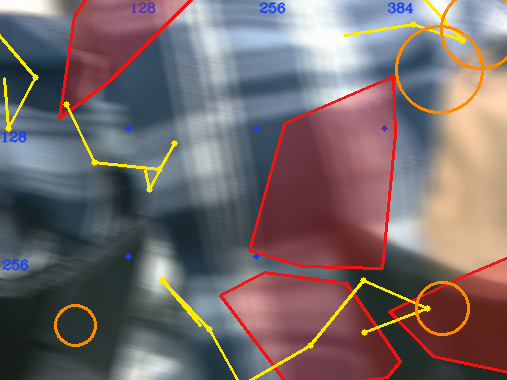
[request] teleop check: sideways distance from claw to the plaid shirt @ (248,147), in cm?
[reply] 0.4 centimetres right.
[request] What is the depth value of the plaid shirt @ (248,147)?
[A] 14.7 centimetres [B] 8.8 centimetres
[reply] A
